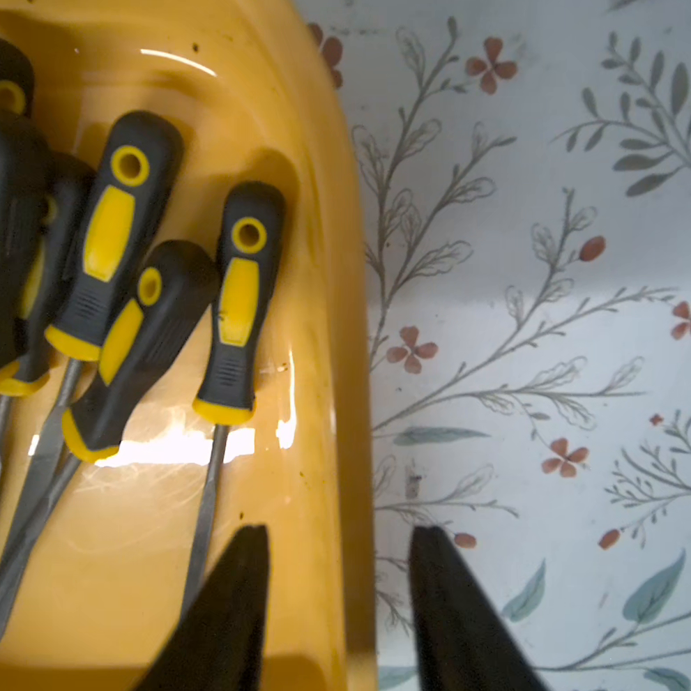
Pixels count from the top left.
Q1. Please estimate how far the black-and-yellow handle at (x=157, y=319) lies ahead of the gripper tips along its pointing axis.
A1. About 3.3 cm

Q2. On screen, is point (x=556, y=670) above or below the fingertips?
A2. Below

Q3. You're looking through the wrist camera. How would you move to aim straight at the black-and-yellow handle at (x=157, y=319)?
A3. Left: 4.5 cm / up: 3.1 cm

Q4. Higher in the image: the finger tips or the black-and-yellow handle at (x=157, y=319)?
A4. The black-and-yellow handle at (x=157, y=319)

